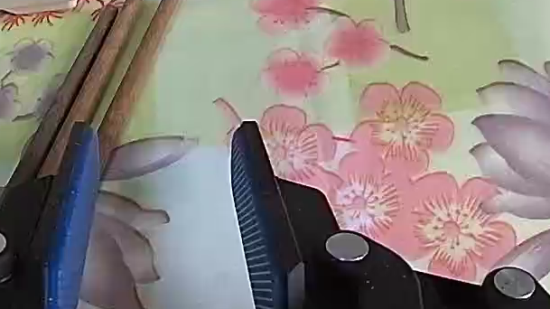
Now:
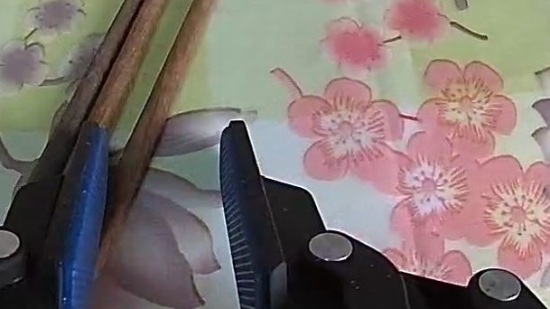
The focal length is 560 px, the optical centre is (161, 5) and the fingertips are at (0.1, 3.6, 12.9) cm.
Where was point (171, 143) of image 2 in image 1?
[119, 169]
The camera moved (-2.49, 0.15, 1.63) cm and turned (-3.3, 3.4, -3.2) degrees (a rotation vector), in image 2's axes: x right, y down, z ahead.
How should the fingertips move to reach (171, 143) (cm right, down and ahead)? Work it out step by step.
Match in image 1: (119, 169)
Lens distortion: small
With the camera's turn undone = (119, 169) rotated by (3.3, -3.4, 3.2) degrees = (78, 132)
Disparity in x = 78 - 171 = -93 px
Pixels from centre = 78 - 161 = -83 px
Depth = (focal length * move right - pixels from centre * move ahead) / disparity = (560 * (-2.49) - (-83) * 1.63) / (-93) = (-1394.4 - (-135.29)) / (-93) = -1259.11 / (-93) = 13.5 cm
Right of the camera = (x - centre x) * depth / focal length = (171 - 161) * 13.5 / 560 = 0.2 cm
Down from the camera = (y - centre y) * depth / focal length = (143 - 5) * 13.5 / 560 = 3.3 cm
From the fingertips = (right, down, depth) - fingertips = (0.2, 3.3, 13.5) - (0.1, 3.6, 12.9) = (0.1, -0.3, 0.6) cm
Between the fingers? maybe
